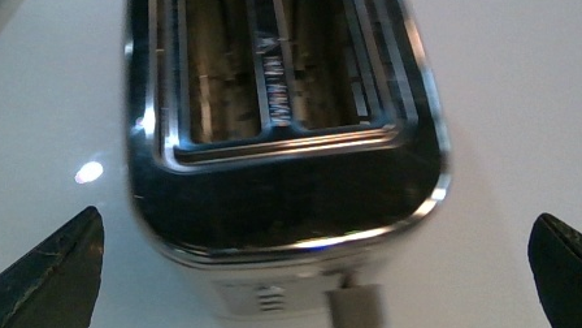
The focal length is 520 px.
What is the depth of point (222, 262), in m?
0.22
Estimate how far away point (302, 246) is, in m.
0.22
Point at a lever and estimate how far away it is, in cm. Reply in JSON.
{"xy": [354, 314], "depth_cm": 24.9}
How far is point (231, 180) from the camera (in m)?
0.23
